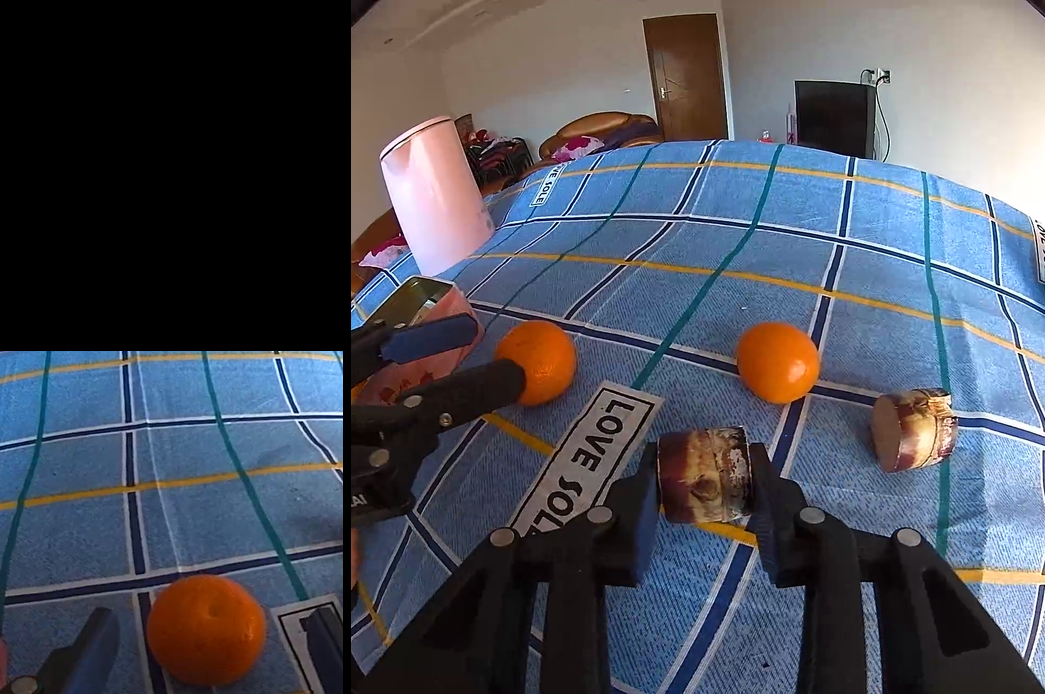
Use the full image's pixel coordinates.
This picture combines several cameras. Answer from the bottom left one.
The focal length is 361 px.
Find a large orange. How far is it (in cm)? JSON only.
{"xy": [204, 629], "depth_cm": 12.7}
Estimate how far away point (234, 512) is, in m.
0.223
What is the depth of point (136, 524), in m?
0.211
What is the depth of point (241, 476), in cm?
25.2
